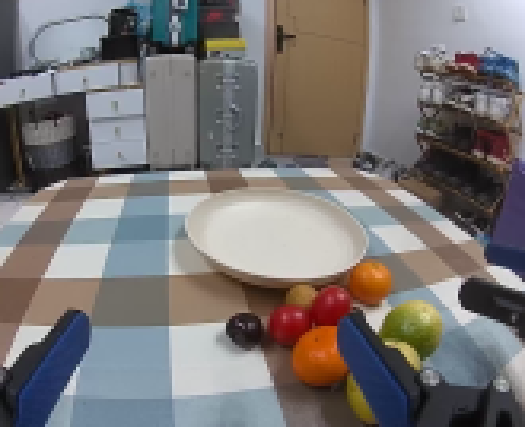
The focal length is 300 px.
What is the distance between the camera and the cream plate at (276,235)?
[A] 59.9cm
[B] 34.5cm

[B] 34.5cm

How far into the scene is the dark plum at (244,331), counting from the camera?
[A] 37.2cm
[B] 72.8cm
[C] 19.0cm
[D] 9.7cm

[C] 19.0cm

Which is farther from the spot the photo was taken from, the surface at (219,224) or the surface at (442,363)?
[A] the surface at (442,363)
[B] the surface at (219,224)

[B] the surface at (219,224)

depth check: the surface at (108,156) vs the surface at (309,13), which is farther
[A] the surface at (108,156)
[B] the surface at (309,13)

[B] the surface at (309,13)

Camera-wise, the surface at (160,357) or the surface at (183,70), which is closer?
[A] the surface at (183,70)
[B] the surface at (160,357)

[B] the surface at (160,357)

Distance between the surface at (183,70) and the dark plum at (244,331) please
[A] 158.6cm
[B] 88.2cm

[A] 158.6cm

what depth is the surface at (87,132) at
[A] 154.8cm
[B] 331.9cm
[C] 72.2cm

[A] 154.8cm

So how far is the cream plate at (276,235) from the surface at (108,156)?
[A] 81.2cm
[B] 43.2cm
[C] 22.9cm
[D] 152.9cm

[D] 152.9cm

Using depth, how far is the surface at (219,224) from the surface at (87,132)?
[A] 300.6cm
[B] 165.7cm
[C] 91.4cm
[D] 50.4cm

[B] 165.7cm

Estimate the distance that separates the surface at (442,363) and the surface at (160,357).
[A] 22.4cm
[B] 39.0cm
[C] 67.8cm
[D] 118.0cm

[A] 22.4cm

